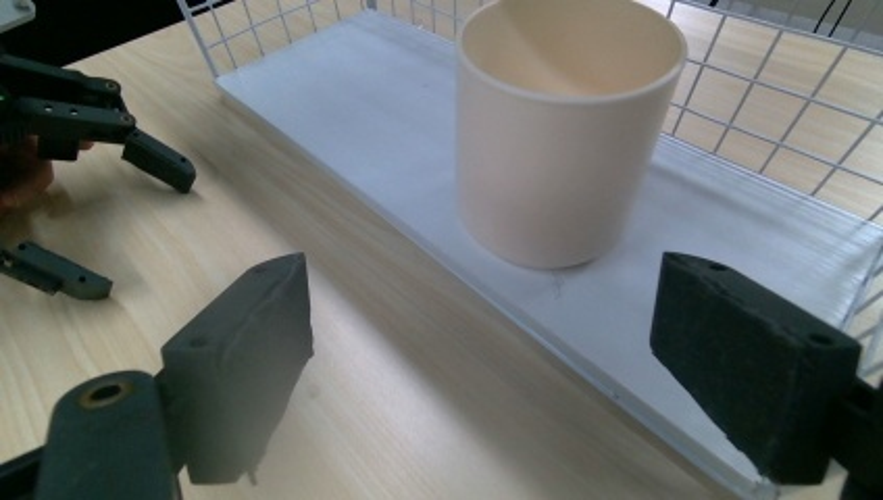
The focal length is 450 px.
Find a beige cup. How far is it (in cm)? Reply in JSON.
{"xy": [567, 126], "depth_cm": 14.4}
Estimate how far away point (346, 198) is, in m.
0.27
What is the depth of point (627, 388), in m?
0.17
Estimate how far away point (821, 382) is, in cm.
6.5
